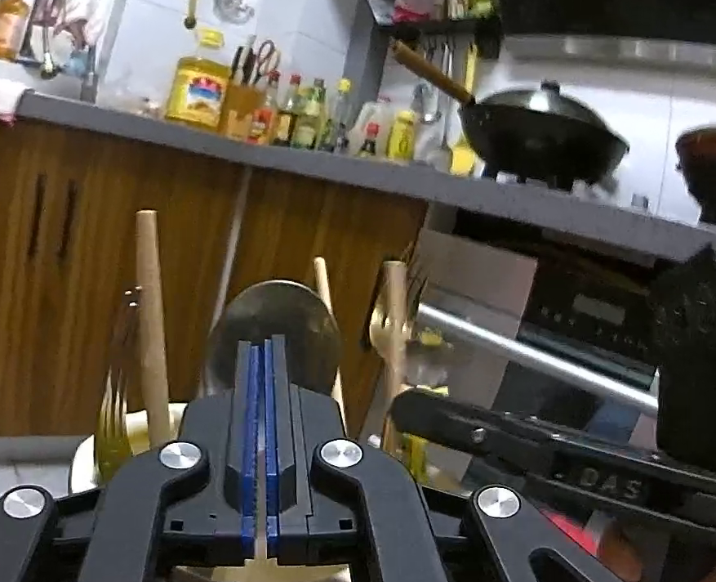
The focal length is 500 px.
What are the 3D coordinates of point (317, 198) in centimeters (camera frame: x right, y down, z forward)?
(-7.2, -16.5, 88.7)

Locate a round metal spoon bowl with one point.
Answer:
[271,326]

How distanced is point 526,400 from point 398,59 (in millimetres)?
534

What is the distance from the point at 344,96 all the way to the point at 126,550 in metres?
1.37

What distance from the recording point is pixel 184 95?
1.25 meters

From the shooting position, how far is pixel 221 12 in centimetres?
139.1

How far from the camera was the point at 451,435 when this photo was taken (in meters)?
0.18

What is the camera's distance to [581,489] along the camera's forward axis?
13.2 cm

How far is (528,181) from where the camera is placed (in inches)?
37.23

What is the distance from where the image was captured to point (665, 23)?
837 millimetres

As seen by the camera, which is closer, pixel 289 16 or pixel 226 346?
pixel 226 346

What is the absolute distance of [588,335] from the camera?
1.828 feet

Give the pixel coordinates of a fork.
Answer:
[119,387]

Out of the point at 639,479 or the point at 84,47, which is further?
the point at 84,47

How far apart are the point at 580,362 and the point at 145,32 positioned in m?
1.41

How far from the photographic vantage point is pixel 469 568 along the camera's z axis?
75 millimetres

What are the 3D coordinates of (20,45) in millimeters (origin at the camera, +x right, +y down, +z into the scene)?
(-924, -676, 1044)

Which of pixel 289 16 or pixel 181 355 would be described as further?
pixel 289 16

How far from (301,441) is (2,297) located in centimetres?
90.8
